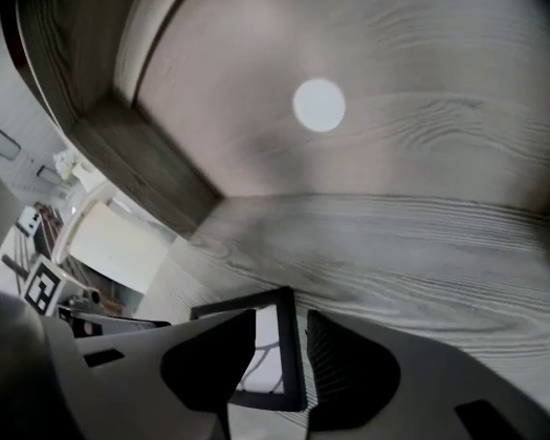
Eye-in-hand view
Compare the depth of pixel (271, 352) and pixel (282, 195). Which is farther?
pixel (282, 195)

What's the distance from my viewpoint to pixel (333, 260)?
158 mm

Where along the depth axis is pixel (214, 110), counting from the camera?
183 mm

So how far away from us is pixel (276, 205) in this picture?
261 mm

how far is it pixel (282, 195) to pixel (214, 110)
165 mm

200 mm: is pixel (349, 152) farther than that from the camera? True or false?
false

